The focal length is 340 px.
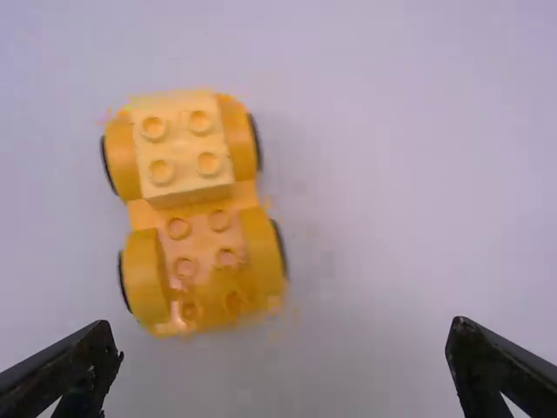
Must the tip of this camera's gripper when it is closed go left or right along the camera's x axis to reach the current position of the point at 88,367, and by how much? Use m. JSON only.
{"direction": "left", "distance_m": 0.047}

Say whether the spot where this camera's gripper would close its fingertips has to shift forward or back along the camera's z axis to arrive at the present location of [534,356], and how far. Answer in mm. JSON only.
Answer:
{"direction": "back", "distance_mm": 25}

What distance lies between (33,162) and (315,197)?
12.8 centimetres

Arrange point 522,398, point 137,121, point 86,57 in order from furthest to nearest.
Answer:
point 86,57 → point 137,121 → point 522,398

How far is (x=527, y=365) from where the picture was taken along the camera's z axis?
66 mm

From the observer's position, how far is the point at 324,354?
0.149 meters

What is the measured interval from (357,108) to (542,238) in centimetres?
11.9

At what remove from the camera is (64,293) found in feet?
0.459

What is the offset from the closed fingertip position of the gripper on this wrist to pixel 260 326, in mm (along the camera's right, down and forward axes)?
(-9, 15, 53)

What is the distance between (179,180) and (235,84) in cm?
7.7

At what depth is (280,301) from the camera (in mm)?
136

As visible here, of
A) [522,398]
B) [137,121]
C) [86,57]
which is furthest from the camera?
[86,57]

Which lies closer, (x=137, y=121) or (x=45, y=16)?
(x=137, y=121)

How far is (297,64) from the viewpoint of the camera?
0.589 feet

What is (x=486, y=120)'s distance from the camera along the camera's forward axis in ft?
0.621

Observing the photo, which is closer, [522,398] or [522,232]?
[522,398]

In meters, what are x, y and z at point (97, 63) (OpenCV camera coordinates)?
(-0.088, -0.073, 0.164)

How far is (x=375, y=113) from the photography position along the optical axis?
7.07 inches

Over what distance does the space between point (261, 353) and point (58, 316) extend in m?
0.085

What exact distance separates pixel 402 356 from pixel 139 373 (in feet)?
0.374

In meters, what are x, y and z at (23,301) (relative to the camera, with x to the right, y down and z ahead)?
(-0.104, 0.036, 0.137)

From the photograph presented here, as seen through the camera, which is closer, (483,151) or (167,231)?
(167,231)

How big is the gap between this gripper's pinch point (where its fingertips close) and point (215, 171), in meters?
0.059

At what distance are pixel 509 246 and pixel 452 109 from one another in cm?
7.9

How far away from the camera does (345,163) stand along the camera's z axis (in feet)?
0.561

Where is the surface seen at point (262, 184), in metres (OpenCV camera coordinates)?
(-0.008, -0.014, 0.162)

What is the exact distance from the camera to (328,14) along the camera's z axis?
7.45 inches
